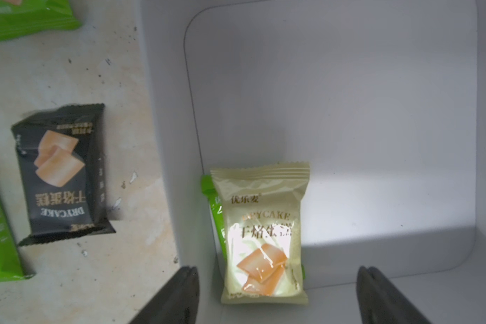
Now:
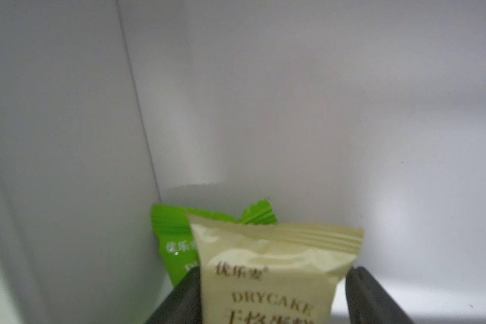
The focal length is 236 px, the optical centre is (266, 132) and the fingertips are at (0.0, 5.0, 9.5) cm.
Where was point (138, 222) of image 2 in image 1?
[194, 191]
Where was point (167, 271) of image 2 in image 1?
[213, 219]
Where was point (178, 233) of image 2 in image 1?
[214, 192]
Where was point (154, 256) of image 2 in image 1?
[207, 211]
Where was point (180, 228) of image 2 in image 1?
[214, 188]
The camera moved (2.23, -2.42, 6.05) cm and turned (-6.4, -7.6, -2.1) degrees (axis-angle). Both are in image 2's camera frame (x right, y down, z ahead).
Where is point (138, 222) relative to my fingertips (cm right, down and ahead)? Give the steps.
Same point in image 1: (194, 191)
Lens distortion: small
With the camera's turn undone = (194, 191) rotated by (6.4, 7.6, 2.1) degrees = (227, 160)
Shift in x = 227 - 138 = 89 px
Pixels from centre = 227 - 266 = -39 px
Depth = (focal length · move right - pixels from centre · move ahead) / shift = (236 · 2.23 - (-39) · 6.05) / 89 = (526.28 - (-235.95)) / 89 = 762.23 / 89 = 8.6 cm
Right of the camera ≈ -4.6 cm
Down from the camera ≈ 3.0 cm
From the fingertips = (right, down, depth) - fingertips = (-4.6, 3.0, 8.6) - (0.0, 5.0, 9.5) = (-4.6, -2.0, -0.9) cm
Between the fingers? no
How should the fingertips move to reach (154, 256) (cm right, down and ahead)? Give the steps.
Same point in image 1: (207, 211)
Lens distortion: small
With the camera's turn undone = (207, 211) rotated by (6.4, 7.6, 2.1) degrees = (238, 180)
Shift in x = 238 - 154 = 84 px
Pixels from centre = 238 - 266 = -28 px
Depth = (focal length · move right - pixels from centre · move ahead) / shift = (236 · 2.23 - (-28) · 6.05) / 84 = (526.28 - (-169.4)) / 84 = 695.68 / 84 = 8.3 cm
Right of the camera ≈ -4.0 cm
Down from the camera ≈ 4.0 cm
From the fingertips = (right, down, depth) - fingertips = (-4.0, 4.0, 8.3) - (0.0, 5.0, 9.5) = (-4.0, -1.0, -1.2) cm
Between the fingers? maybe
